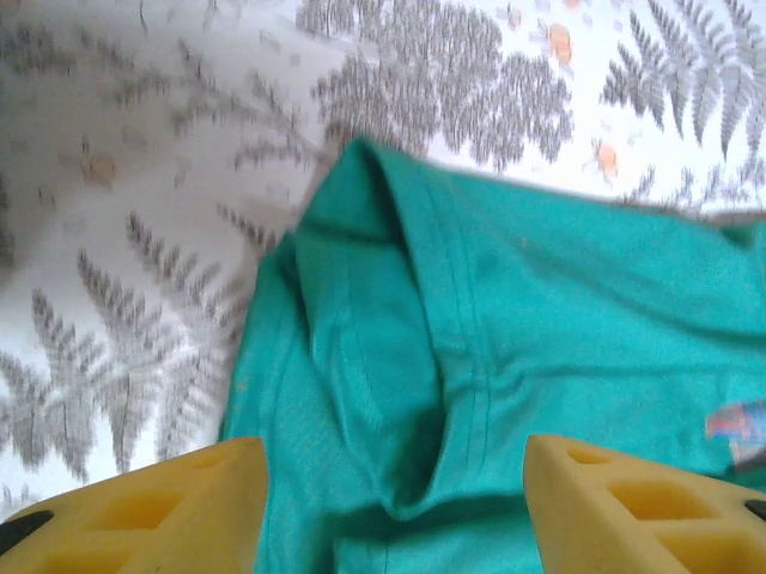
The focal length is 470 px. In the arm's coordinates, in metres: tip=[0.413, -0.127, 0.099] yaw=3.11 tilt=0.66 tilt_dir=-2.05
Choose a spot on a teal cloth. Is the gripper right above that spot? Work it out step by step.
Teal cloth: at (443, 316)
Spot straight below the gripper: (325, 410)
Error right in the picture ≈ 0.044 m
Error up in the picture ≈ 0.033 m
Picture right, in the arm's axes = (cos(yaw), sin(yaw)) = (cos(3.11), sin(3.11)) = (-1.000, 0.032)
Picture up, in the arm's axes = (-sin(yaw), cos(yaw)) = (-0.032, -1.000)
Move = error right × picture right + error up × picture up = 0.044 × (-1.000, 0.032) + 0.033 × (-0.032, -1.000) = (-0.045, -0.032) m
Goal = tip + move = (0.413, -0.127) + (-0.045, -0.032) = (0.368, -0.159) m
Length of the move = √((-0.045)² + (-0.032)²) = 0.055 m
Lined up (within 0.02 m)? 0.055 ≥ 0.02, so no
